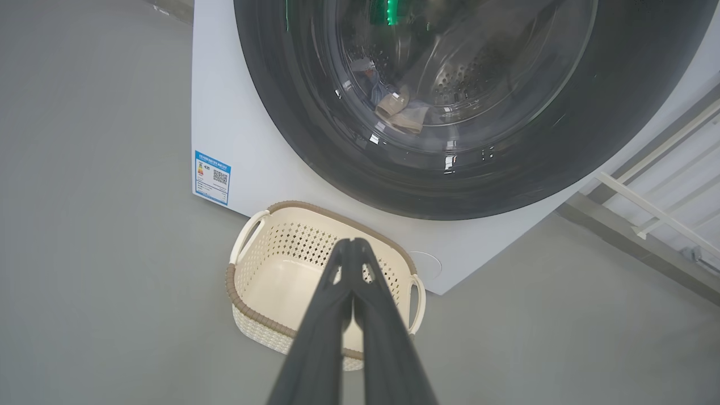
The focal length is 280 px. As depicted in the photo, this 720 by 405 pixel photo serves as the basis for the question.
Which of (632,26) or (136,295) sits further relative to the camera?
(136,295)

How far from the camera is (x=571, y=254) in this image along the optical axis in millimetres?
1035

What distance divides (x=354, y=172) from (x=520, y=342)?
1.927ft

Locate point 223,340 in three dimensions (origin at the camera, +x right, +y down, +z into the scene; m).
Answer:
(-0.207, 0.211, 0.421)

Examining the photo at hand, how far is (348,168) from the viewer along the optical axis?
39.5 cm

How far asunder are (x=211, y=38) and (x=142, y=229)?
0.352 metres

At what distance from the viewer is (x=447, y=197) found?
1.282ft

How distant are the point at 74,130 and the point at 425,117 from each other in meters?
0.717

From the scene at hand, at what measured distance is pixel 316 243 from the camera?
549mm

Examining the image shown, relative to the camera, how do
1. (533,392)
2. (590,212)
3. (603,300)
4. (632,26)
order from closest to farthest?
(632,26) → (533,392) → (603,300) → (590,212)

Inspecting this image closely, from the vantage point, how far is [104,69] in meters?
0.677

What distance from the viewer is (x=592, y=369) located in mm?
667

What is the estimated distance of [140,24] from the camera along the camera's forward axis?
84.4 centimetres

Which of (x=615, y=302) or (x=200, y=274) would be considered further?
(x=615, y=302)

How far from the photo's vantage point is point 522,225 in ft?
1.519

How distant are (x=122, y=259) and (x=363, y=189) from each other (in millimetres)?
407

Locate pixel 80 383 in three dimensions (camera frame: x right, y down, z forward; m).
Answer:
(-0.346, 0.224, 0.321)

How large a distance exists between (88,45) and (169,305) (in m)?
0.783

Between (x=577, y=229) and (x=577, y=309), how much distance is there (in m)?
0.552

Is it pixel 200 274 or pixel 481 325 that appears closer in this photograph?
pixel 200 274

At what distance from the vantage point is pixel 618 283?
3.358 ft

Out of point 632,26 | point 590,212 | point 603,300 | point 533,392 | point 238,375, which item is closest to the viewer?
point 632,26

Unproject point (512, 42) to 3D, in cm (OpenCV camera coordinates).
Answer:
(18.7, -19.7, 32.8)
